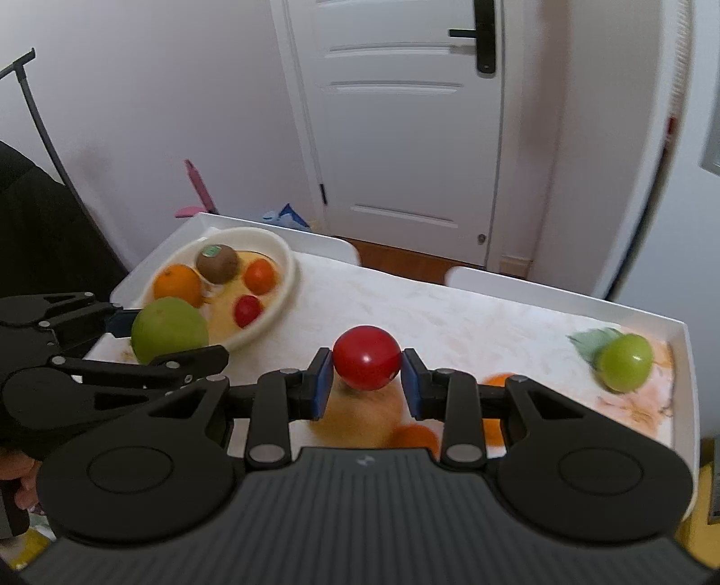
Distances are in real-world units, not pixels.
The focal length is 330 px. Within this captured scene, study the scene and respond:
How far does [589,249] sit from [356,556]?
0.49 meters

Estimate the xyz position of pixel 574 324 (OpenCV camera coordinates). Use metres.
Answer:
(0.207, 0.047, 0.281)

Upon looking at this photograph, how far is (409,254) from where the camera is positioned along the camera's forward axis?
1513 mm

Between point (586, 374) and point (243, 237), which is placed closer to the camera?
point (586, 374)

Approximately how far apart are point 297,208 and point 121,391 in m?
1.40

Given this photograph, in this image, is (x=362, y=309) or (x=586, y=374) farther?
(x=362, y=309)

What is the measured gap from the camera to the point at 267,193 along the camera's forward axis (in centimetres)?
124.9

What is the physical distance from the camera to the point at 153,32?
0.59 m

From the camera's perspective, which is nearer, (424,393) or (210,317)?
(424,393)

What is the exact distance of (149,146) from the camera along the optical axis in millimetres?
728

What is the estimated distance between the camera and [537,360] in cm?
27.0

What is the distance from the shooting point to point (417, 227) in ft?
4.62

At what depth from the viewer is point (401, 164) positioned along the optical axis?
4.024 feet

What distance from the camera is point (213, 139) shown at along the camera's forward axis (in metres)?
0.93

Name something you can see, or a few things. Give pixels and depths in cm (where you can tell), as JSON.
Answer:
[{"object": "white tray", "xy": [675, 324]}, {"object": "small green apple", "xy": [626, 362], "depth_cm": 20.7}, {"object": "red round fruit", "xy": [367, 358], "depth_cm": 13.1}, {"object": "floral cloth", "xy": [450, 311], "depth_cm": 32.4}, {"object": "white door", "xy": [405, 135], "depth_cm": 113.1}]

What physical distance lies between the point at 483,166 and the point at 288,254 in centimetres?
94.6

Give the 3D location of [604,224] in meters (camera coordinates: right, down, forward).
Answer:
(0.299, -0.064, 0.335)

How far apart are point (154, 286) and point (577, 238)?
62.9 cm
